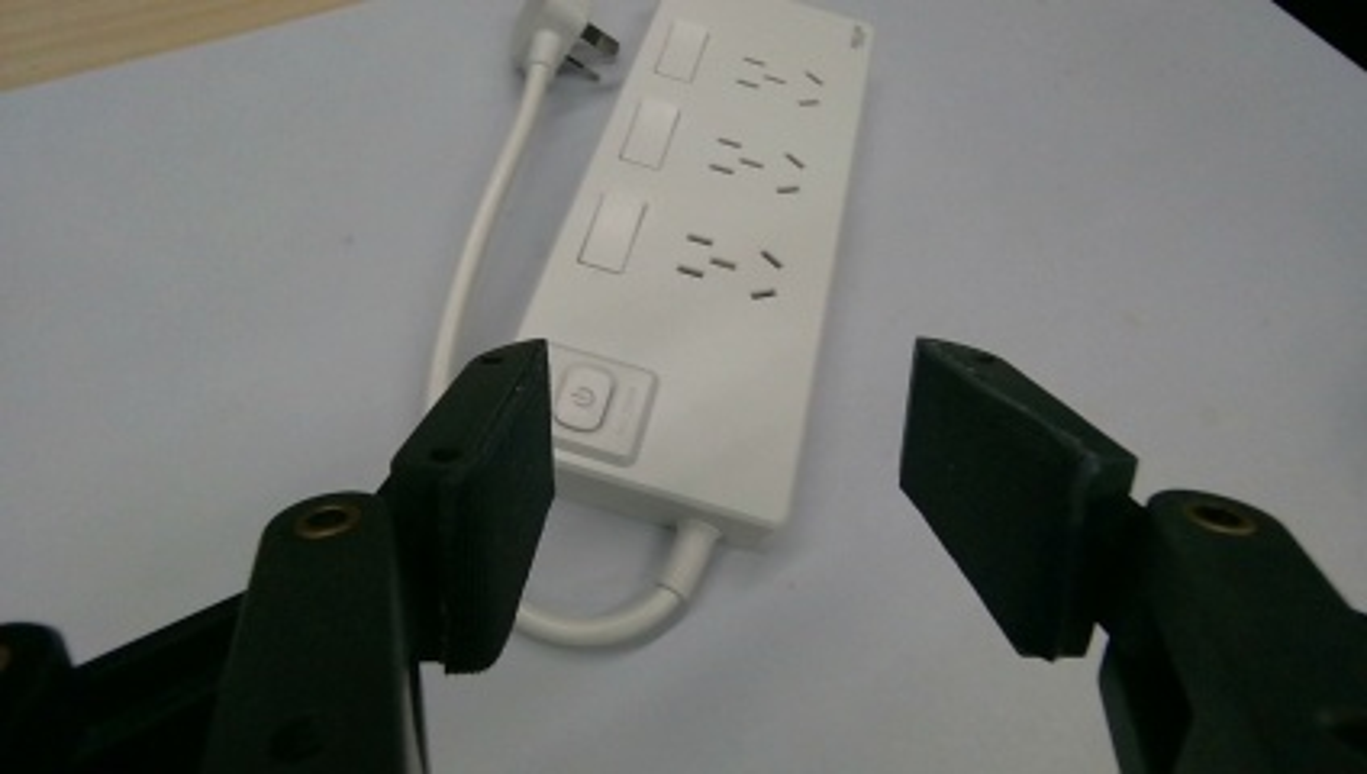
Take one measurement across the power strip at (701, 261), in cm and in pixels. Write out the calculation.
Physical span: about 8.5 cm
Endpoints: (558, 235), (830, 285)
Span in the image = sqrt((830 - 558)^2 + (285 - 235)^2) = 277 px
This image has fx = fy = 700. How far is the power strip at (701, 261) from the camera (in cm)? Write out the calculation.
Depth = focal length * physical span / span in the image = 700 * 8.5 / 277 = 21.5 cm
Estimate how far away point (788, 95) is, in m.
0.254
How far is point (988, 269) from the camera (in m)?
0.260
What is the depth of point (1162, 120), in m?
0.316
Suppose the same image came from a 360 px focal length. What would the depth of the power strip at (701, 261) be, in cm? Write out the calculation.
Depth = focal length * physical span / span in the image = 360 * 8.5 / 277 = 11.0 cm
